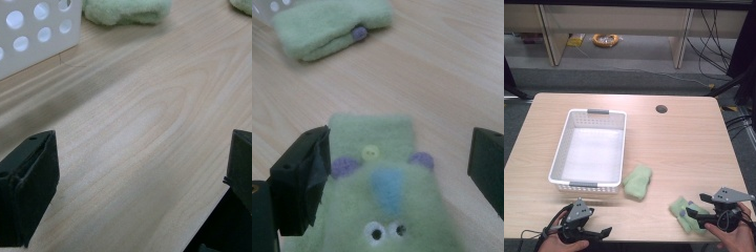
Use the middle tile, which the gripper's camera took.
For the log: distance between pixel [469, 93] and the desk at [498, 67]? Use a full sentence. -> A string stretched from pixel [469, 93] to the desk at [498, 67] would measure 3.8 cm.
Find the distance between the desk at [498, 67] and the camera. Use a full sentence. -> The photo places the desk at [498, 67] at a depth of 18.5 cm.
From the camera, how far is pixel [455, 85]? Use a full sentence. -> In camera coordinates, pixel [455, 85] has a depth of 17.9 cm.
Looking at this photo, would you say pixel [438, 170] is nearer to the camera than pixel [402, 46]? Answer yes or no. -> yes
Which is the closer of the two, pixel [469, 93] or pixel [331, 69]? Use a full sentence. -> In this photo, of pixel [469, 93] and pixel [331, 69], the one closer to the camera is pixel [469, 93].
Report the point-to-point distance between pixel [438, 170] and pixel [259, 68]. Use a full sentence. -> The straight-line distance between pixel [438, 170] and pixel [259, 68] is 18.9 cm.
please estimate depth for pixel [398, 24]
Use a full sentence. -> Seen from the camera, pixel [398, 24] lies at a depth of 23.1 cm.
Checking: how far is pixel [259, 68] from my camera right now? Use a full sentence. -> Relative to the camera, pixel [259, 68] sits at a depth of 21.8 cm.
